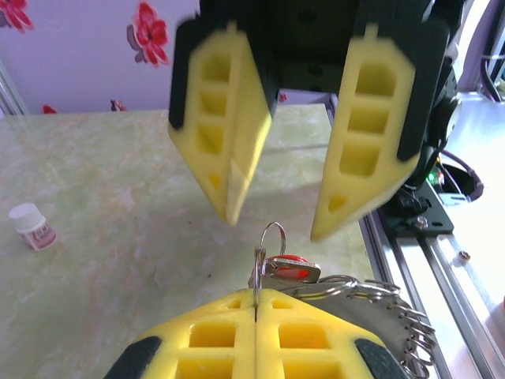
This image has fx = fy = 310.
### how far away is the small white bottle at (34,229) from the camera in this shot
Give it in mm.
Looks like 334 millimeters.

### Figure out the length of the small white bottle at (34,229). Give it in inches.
I'd say 2.2 inches.

